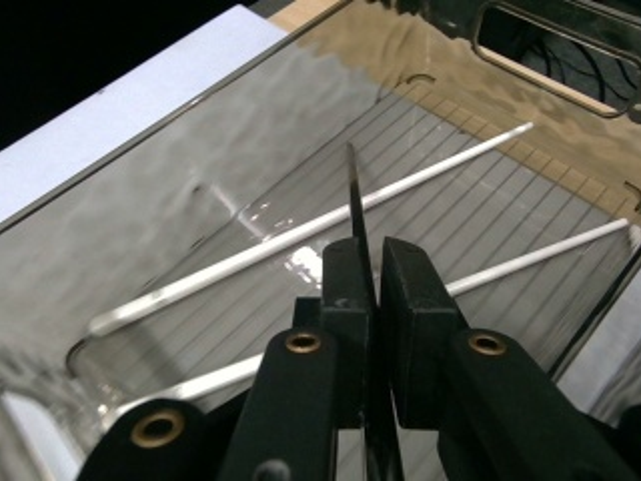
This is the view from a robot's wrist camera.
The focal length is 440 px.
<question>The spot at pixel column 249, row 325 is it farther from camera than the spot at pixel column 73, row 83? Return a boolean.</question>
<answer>False</answer>
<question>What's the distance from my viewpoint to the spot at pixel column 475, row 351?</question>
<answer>About 66 millimetres from the camera.</answer>
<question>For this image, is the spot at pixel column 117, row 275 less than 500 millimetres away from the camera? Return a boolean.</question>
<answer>True</answer>
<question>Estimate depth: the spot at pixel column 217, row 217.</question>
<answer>Roughly 219 millimetres from the viewpoint.</answer>
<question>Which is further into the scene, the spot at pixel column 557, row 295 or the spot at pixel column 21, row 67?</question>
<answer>The farther one is the spot at pixel column 21, row 67.</answer>
